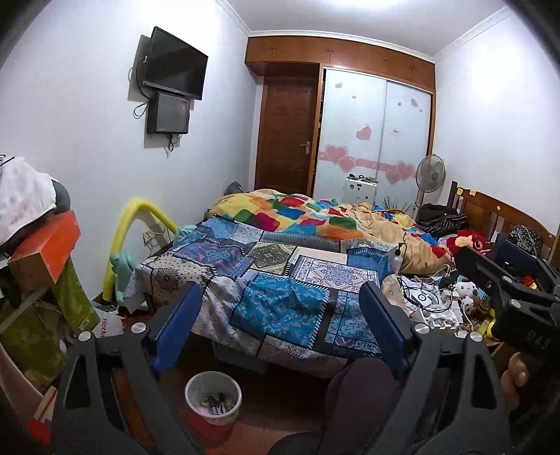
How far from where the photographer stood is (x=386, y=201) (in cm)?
252.5

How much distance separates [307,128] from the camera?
2990 mm

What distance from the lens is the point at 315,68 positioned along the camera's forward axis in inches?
88.65

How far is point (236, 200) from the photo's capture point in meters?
1.265

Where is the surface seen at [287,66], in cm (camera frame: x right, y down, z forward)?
(9.2, -214.9, 231.8)

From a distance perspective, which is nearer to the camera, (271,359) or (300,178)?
(271,359)

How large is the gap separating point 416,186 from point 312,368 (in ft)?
8.780

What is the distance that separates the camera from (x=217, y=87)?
1.837 metres

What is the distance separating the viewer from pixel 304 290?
65.8 centimetres

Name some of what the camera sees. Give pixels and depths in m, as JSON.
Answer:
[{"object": "trash bin", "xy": [214, 395], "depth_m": 0.614}, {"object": "bed", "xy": [290, 297], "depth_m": 0.632}, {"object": "reddish wooden floor", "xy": [280, 399], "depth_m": 0.667}, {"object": "bright multicoloured quilt", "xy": [298, 213], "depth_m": 1.304}]

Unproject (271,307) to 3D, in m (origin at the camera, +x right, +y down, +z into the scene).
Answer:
(-0.027, 0.245, 0.611)

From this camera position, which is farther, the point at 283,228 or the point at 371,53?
the point at 371,53

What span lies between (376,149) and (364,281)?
2.191 metres

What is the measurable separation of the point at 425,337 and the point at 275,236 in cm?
102.0

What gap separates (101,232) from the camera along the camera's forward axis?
3.023 feet

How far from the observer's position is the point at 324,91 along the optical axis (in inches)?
88.00

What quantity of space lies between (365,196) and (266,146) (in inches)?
70.38

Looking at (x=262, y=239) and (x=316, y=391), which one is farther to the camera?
(x=262, y=239)
